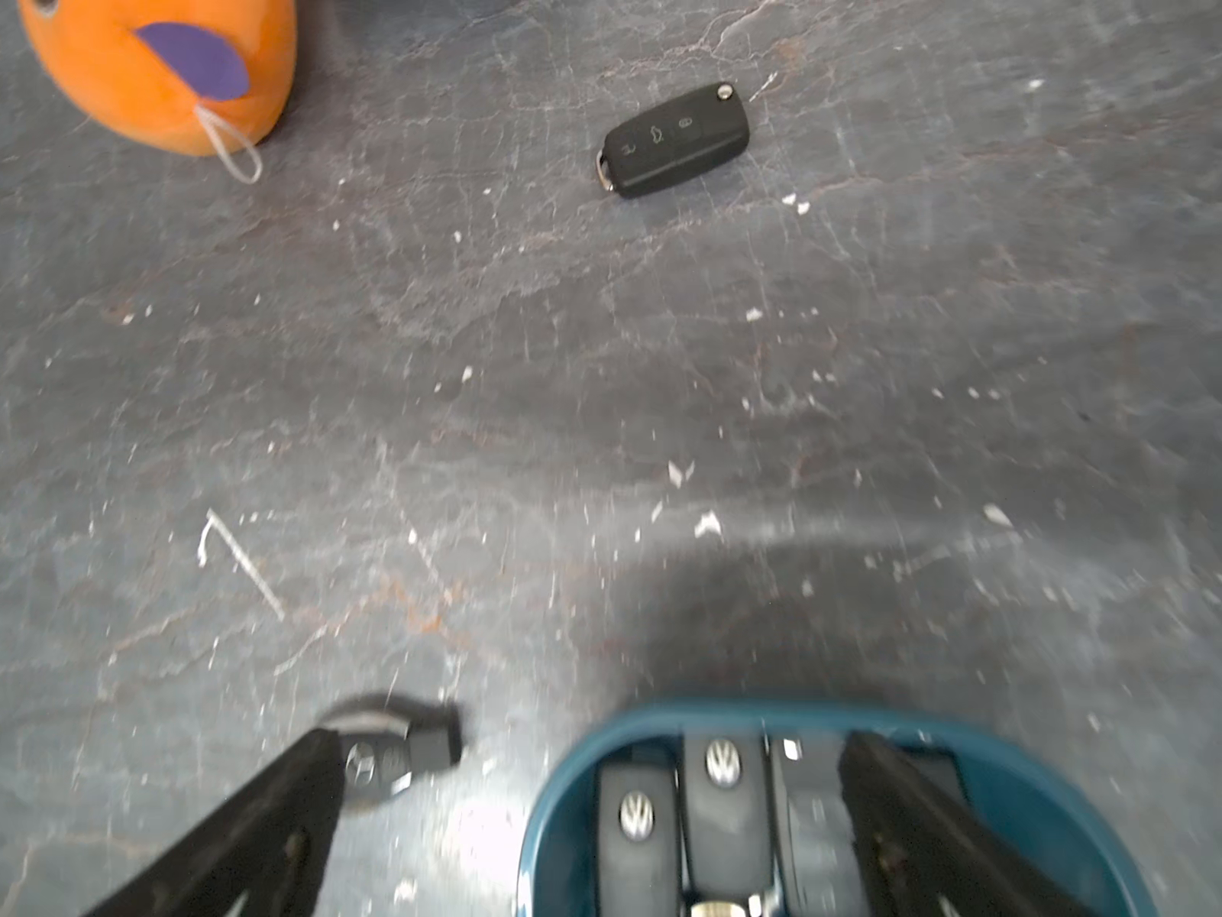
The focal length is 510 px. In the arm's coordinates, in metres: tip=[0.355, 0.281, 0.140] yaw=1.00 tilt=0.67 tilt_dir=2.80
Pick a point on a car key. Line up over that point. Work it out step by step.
Car key: at (409, 755)
Spot straight below the gripper: (656, 646)
Error right in the picture ≈ -0.104 m
Error up in the picture ≈ -0.042 m
Picture right, in the arm's axes = (cos(yaw), sin(yaw)) = (cos(1.00), sin(1.00)) = (0.540, 0.841)
Picture up, in the arm's axes = (-sin(yaw), cos(yaw)) = (-0.841, 0.540)
Move = error right × picture right + error up × picture up = -0.104 × (0.540, 0.841) + (-0.042) × (-0.841, 0.540) = (-0.021, -0.110) m
Target = tip + move = (0.355, 0.281) + (-0.021, -0.110) = (0.334, 0.171) m
Length of the move = √((-0.021)² + (-0.110)²) = 0.112 m
Lined up already (within 0.02 m)? 0.112 ≥ 0.02, so no
